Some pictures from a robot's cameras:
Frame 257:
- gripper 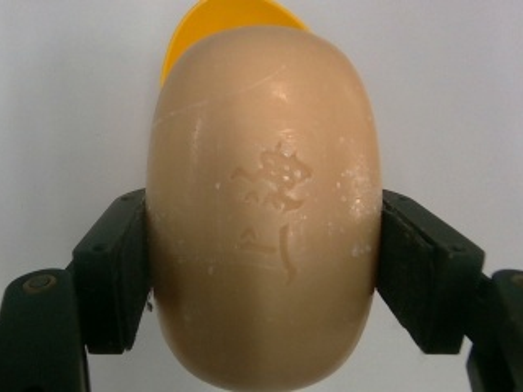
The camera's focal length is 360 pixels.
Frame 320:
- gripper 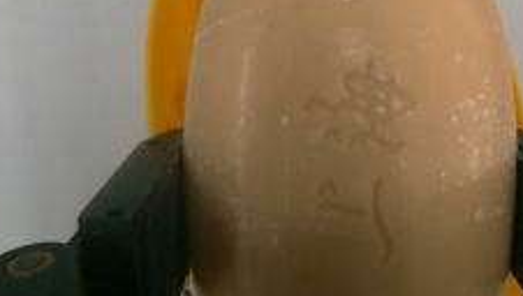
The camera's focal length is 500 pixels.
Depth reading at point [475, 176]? 7.6 centimeters
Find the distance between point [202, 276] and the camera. 8.9 centimeters
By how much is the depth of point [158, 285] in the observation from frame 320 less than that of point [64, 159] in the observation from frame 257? 10.0 centimeters
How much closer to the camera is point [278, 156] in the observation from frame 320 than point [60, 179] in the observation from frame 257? 10.0 centimeters
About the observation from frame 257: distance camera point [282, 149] 7.4 centimeters
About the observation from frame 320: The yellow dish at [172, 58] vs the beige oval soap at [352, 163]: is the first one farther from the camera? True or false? True
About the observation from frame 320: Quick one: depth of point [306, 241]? 7.6 centimeters
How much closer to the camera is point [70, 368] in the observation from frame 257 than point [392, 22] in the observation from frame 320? 2.6 centimeters
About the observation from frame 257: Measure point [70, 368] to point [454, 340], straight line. 7.2 centimeters
